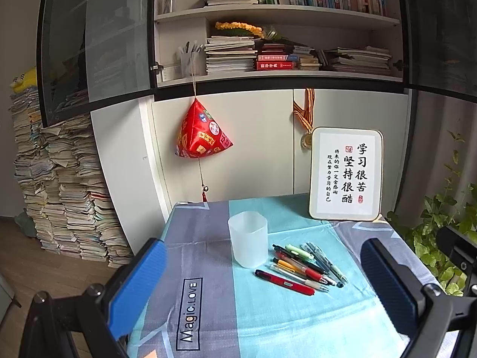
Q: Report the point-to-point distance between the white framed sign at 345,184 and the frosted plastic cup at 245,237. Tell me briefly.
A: Looks like 31.0 centimeters.
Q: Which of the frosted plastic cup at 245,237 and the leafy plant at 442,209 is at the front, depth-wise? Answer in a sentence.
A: The frosted plastic cup is in front.
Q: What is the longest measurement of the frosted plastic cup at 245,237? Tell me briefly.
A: close to 11.8 centimeters
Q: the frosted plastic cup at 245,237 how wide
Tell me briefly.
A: Looks like 7.1 centimeters.
